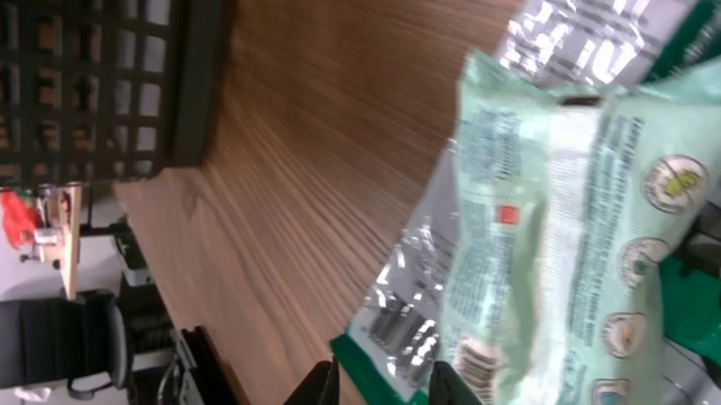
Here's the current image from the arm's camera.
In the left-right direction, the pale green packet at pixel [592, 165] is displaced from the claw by 50mm right.
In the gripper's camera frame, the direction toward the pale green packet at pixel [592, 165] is up.
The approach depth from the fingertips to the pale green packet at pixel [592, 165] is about 27mm.
